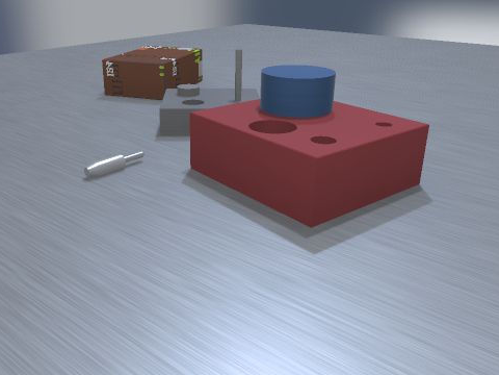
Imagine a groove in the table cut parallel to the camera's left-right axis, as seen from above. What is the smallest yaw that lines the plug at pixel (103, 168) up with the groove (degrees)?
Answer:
around 52°
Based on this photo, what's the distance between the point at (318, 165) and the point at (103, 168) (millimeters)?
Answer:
around 138 mm
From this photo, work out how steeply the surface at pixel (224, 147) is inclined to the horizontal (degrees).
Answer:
around 90°
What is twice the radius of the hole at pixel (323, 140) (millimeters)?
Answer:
around 13 mm
